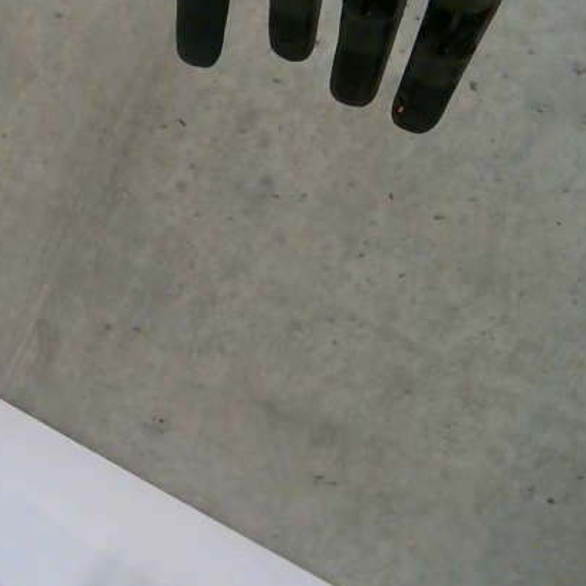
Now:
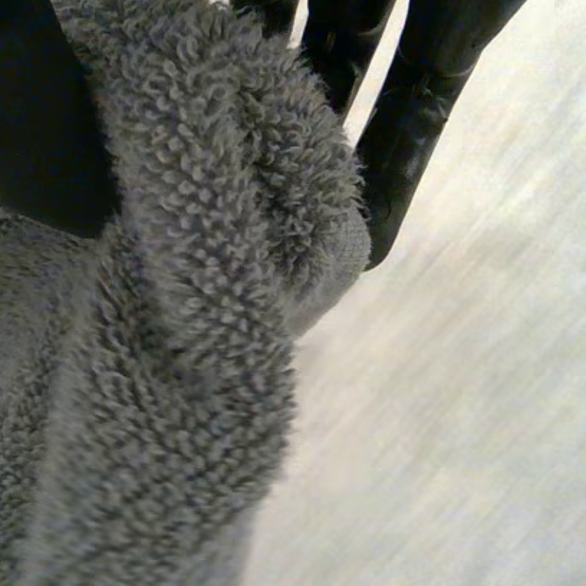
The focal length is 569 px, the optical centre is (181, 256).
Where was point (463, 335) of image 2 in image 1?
[379, 155]
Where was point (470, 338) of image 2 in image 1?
[384, 156]
